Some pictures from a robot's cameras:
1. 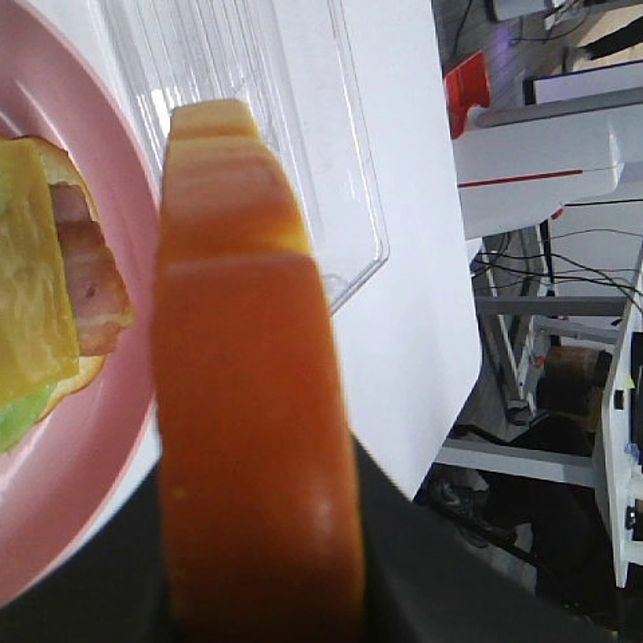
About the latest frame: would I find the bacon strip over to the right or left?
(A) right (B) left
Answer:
(B) left
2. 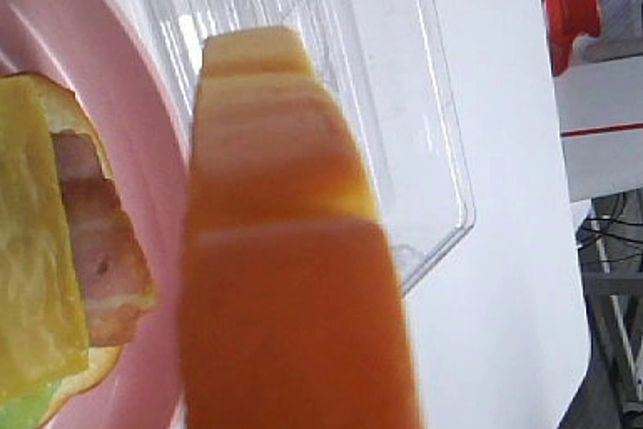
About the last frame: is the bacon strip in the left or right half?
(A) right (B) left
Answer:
(B) left
